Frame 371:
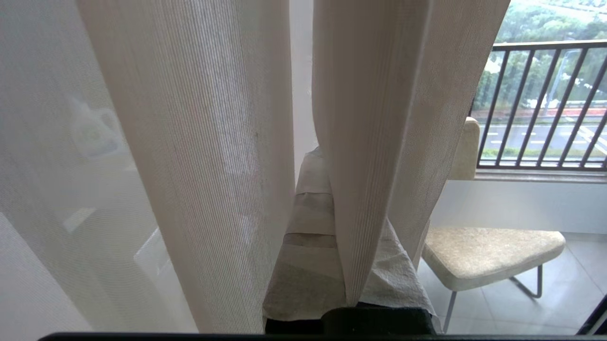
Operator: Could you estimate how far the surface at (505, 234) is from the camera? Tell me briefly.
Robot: Roughly 1.25 metres from the viewpoint.
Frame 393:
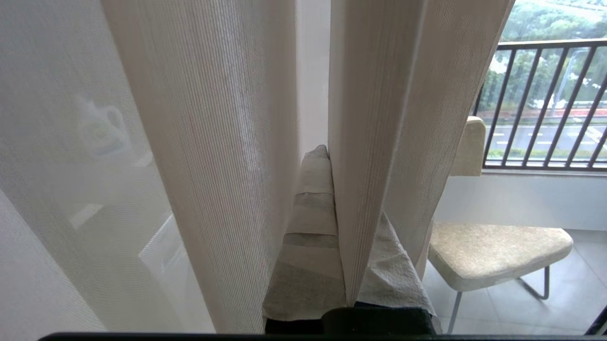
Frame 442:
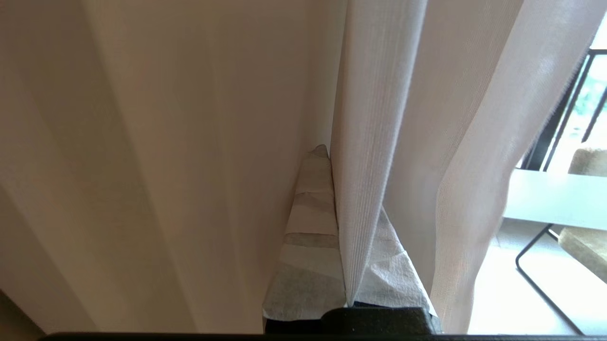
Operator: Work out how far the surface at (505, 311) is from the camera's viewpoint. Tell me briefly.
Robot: Looks like 1.27 metres.
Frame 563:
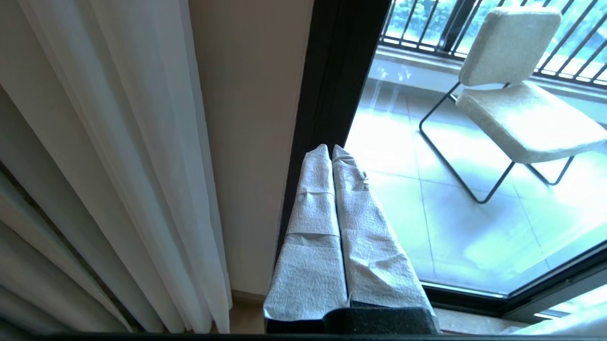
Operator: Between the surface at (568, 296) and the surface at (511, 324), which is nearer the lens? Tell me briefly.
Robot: The surface at (568, 296) is closer to the camera.
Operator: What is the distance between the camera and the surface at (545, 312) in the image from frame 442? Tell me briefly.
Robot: It's 1.26 metres away.
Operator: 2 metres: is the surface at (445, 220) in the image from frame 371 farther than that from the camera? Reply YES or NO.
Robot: NO
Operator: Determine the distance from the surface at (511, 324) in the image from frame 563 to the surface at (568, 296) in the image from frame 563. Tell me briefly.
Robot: Around 0.30 metres, point to point.
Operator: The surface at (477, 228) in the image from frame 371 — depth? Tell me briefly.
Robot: About 1.29 metres from the camera.
